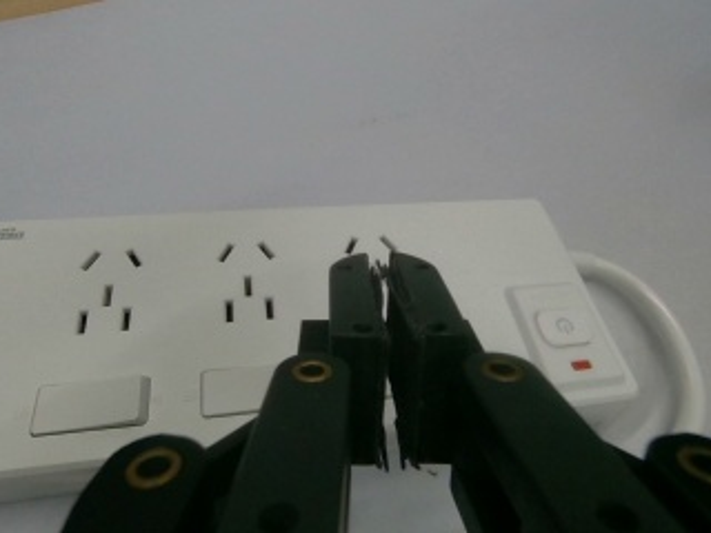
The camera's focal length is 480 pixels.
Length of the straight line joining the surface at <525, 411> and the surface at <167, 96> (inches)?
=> approximately 9.6 in
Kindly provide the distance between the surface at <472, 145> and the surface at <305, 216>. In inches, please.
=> approximately 4.7 in
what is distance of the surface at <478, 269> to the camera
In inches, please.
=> approximately 6.9 in
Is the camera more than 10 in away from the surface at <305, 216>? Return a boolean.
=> false
